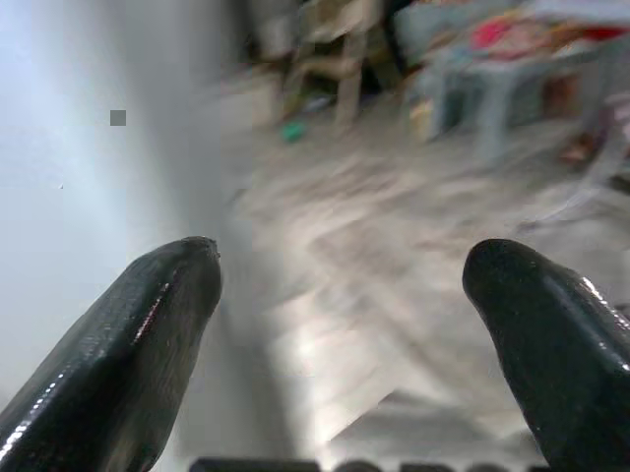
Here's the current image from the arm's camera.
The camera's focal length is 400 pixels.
[request] Calculate the distance from the spot at pixel (557,289) to the spot at pixel (162,275). (Unit: centimetres)
[reply] 7 centimetres
[request] farther from camera: the spot at pixel (211,265) than the spot at pixel (557,289)? (yes/no)
[reply] yes
[request] How far is the spot at pixel (119,330) from where the picture was taken, in centimetres?
[reply] 6 centimetres
[request] Is the spot at pixel (173,289) nearer than 6 centimetres to the camera or not? (yes/no)
[reply] no
[request] Compute the depth of the spot at pixel (575,318) in camera coordinates. (Unit: centimetres)
[reply] 7 centimetres
[request] Depth to the spot at pixel (162,275), please. (Unit: centimetres)
[reply] 7 centimetres
[request] Find the depth of the spot at pixel (134,317). (Unit: centimetres)
[reply] 6 centimetres
